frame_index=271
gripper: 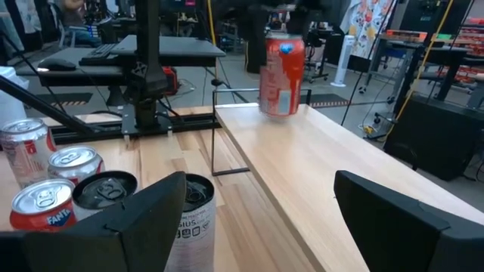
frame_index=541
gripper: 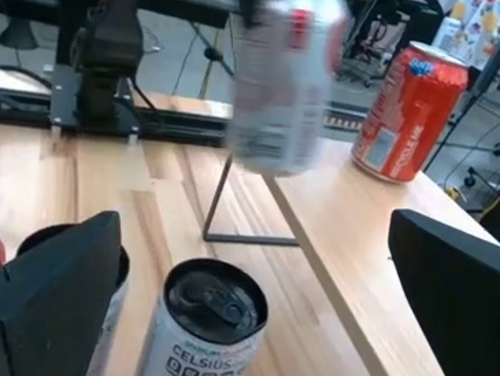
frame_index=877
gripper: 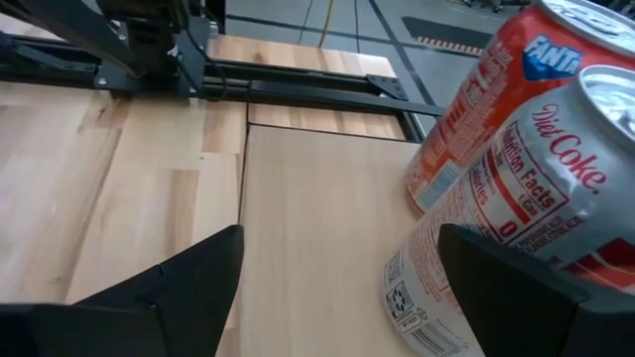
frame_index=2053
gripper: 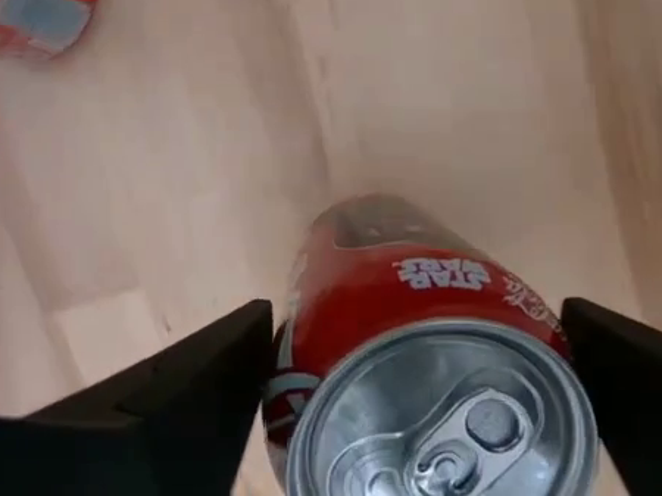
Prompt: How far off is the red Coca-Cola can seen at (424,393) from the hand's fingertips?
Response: Around 3.3 centimeters

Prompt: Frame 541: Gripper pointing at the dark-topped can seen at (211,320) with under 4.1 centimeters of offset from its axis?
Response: No

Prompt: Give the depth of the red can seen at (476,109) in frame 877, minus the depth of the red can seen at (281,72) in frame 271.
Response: -21.2 centimeters

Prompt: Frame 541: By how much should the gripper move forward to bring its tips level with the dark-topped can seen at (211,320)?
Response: Around 7.4 centimeters

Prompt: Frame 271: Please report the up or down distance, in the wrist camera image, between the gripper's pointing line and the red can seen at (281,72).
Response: 1.8 centimeters up

